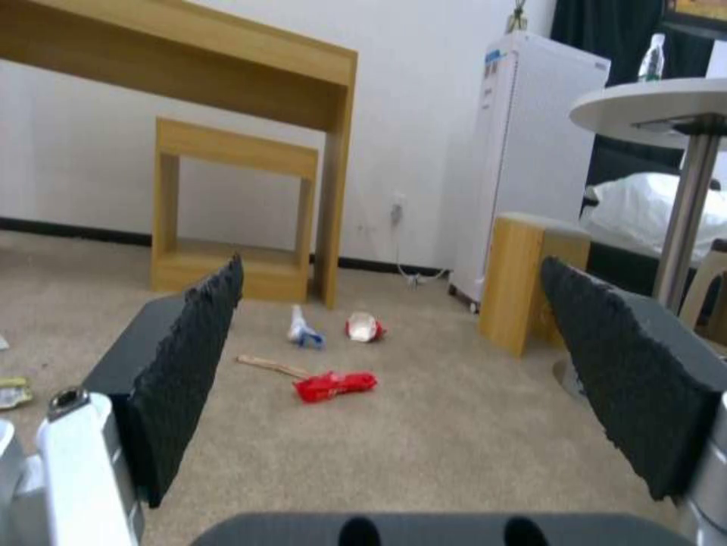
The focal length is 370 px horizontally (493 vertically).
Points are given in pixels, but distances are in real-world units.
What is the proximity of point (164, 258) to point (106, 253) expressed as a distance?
48.3 centimetres

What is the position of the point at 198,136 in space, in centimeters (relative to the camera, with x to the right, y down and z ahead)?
(-60.4, -37.3, 131.7)

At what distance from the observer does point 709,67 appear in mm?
2720

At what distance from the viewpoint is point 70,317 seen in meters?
1.066

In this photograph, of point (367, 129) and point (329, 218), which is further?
point (367, 129)

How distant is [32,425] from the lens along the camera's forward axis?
68.6cm

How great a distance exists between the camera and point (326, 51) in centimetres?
136.2

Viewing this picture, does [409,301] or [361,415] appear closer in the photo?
[361,415]

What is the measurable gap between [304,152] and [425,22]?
1.149 m

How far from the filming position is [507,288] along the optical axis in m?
1.473

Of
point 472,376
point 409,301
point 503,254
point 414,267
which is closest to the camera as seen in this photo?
point 472,376

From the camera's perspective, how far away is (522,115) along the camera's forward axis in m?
1.690

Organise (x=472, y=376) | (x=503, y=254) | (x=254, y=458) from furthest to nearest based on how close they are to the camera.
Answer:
(x=503, y=254), (x=472, y=376), (x=254, y=458)

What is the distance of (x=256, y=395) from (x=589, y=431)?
0.934 metres

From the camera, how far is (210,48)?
125.5 centimetres

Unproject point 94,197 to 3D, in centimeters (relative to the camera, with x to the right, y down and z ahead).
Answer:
(-131.3, -27.5, 175.3)

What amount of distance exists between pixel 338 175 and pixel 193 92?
701 millimetres

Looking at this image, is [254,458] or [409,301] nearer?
[254,458]

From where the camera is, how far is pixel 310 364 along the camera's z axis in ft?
3.572

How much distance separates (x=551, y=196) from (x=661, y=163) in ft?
5.551

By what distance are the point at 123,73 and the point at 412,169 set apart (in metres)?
1.482

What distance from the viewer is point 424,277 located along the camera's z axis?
226.6 cm

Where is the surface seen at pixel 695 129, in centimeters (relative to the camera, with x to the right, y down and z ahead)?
(102.8, -33.3, 110.9)
